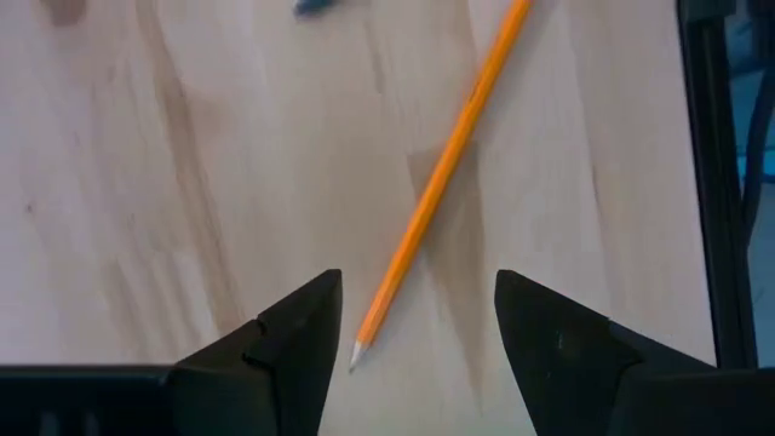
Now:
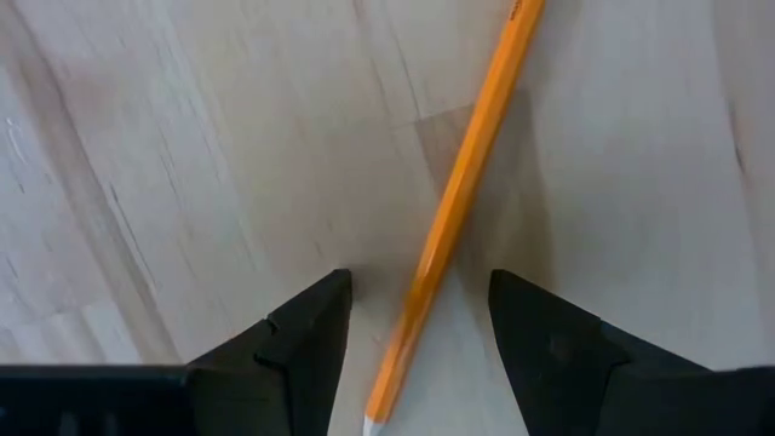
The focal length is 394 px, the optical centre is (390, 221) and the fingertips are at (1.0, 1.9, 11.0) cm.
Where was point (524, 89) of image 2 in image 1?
[474, 142]
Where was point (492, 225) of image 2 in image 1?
[447, 226]
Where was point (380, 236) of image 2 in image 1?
[377, 223]
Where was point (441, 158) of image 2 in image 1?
[420, 179]
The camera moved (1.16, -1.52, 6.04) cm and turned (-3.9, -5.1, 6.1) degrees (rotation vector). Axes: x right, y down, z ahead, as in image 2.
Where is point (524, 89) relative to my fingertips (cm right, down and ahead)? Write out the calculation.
In image 1: (474, 142)
Lens distortion: small
Without the rotation = (474, 142) rotated by (3.9, 5.1, -6.1) degrees = (502, 101)
Disparity in x = 502 − 524 = -22 px
Pixels from centre = 502 − 390 = 112 px
Depth = (focal length × move right − pixels from centre × move ahead) / disparity = (394 × 1.16 − 112 × 6.04) / (-22) = (457.04 − 676.48) / (-22) = -219.44 / (-22) = 10.0 cm
Right of the camera = (x − centre x) × depth / focal length = (524 − 390) × 10.0 / 394 = 3.4 cm
Down from the camera = (y − centre y) × depth / focal length = (89 − 221) × 10.0 / 394 = -3.4 cm
From the fingertips = (right, down, depth) − fingertips = (3.4, -3.4, 10.0) − (1.0, 1.9, 11.0) = (2.4, -5.3, -1.0) cm
Between the fingers? no
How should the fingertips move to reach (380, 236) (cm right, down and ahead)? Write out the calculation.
In image 1: (377, 223)
Lens distortion: small
Without the rotation = (377, 223) rotated by (3.9, 5.1, -6.1) degrees = (411, 196)
Disparity in y = 196 − 236 = -40 px
Pixels from centre = 196 − 221 = -25 px
Depth = (focal length × move down − pixels from centre × move ahead) / disparity = (394 × (-1.52) − (-25) × 6.04) / (-40) = (-598.88 − (-151)) / (-40) = -447.88 / (-40) = 11.2 cm
Right of the camera = (x − centre x) × depth / focal length = (380 − 390) × 11.2 / 394 = -0.3 cm
Down from the camera = (y − centre y) × depth / focal length = (236 − 221) × 11.2 / 394 = 0.4 cm
From the fingertips = (right, down, depth) − fingertips = (-0.3, 0.4, 11.2) − (1.0, 1.9, 11.0) = (-1.3, -1.5, 0.2) cm
Between the fingers? maybe
